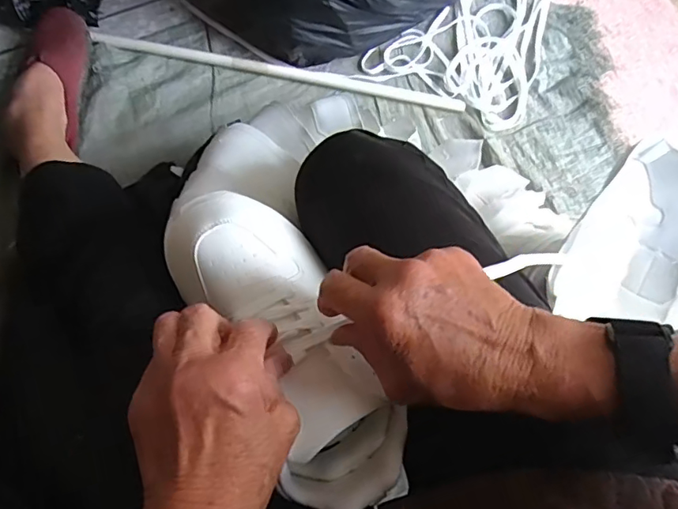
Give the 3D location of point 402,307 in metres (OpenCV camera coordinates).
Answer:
(0.032, 0.027, 0.271)

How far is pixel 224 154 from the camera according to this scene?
1.810 feet

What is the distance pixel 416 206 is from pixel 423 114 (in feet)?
1.543

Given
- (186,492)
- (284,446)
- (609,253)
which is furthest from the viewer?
(609,253)

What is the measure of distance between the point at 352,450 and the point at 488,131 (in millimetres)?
604

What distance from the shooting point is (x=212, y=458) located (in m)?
0.260

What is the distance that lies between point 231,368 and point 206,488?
58 millimetres

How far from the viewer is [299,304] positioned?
1.249 ft

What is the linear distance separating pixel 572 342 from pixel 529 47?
2.416ft

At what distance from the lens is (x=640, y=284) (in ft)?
1.986

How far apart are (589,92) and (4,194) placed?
36.93 inches

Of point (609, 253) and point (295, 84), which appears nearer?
point (609, 253)

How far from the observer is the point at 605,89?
2.851 ft

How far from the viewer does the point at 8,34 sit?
0.878 metres

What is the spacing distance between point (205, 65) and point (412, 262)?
2.236ft

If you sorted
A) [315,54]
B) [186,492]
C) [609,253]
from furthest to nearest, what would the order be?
[315,54] > [609,253] > [186,492]

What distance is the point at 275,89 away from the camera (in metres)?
0.837

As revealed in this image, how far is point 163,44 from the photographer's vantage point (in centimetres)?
84.3

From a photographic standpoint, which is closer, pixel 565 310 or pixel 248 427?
pixel 248 427

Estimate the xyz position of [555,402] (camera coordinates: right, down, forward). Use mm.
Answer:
(107, 73, 262)

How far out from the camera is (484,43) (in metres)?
0.864

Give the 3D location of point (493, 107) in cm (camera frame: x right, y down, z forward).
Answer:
(24.7, -23.4, 85.0)

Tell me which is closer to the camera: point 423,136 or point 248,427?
point 248,427
